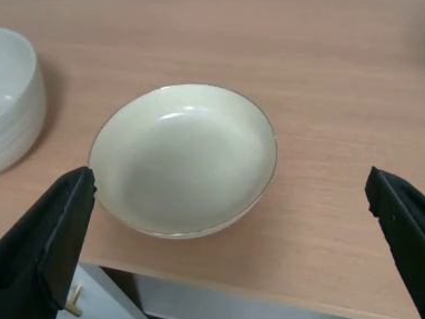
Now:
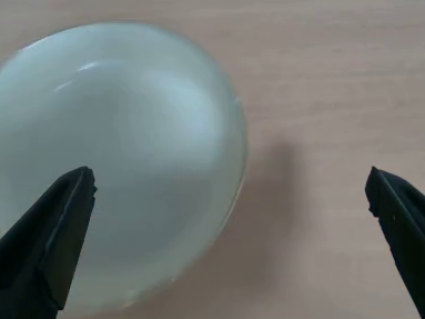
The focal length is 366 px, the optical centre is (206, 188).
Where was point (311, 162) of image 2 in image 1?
[319, 190]
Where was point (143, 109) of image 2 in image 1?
[212, 141]
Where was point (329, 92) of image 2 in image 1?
[339, 151]
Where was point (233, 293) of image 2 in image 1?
[250, 259]
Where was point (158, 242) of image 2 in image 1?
[206, 220]
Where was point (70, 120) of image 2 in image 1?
[163, 140]
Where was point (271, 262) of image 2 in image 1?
[280, 245]
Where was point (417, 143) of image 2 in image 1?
hidden
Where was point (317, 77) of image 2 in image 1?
[333, 140]
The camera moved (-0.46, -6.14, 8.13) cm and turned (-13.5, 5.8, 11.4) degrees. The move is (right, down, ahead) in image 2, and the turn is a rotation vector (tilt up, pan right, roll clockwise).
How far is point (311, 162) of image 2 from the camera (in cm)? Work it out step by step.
In image 1: (319, 190)
Lens distortion: small
Without the rotation = (319, 190) rotated by (13.5, -5.8, -11.4) degrees = (272, 85)
Shift in y = 85 - 162 = -77 px
Pixels from centre = 85 - 188 = -103 px
Depth = (focal length * move down - pixels from centre * move ahead) / shift = (366 * (-6.14) - (-103) * 8.13) / (-77) = (-2247.24 - (-837.39)) / (-77) = -1409.85 / (-77) = 18.3 cm
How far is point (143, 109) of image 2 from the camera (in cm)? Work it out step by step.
In image 1: (212, 141)
Lens distortion: small
Without the rotation = (212, 141) rotated by (13.5, -5.8, -11.4) degrees = (155, 52)
Shift in y = 52 - 109 = -57 px
Pixels from centre = 52 - 188 = -136 px
Depth = (focal length * move down - pixels from centre * move ahead) / shift = (366 * (-6.14) - (-136) * 8.13) / (-57) = (-2247.24 - (-1105.68)) / (-57) = -1141.56 / (-57) = 20.0 cm
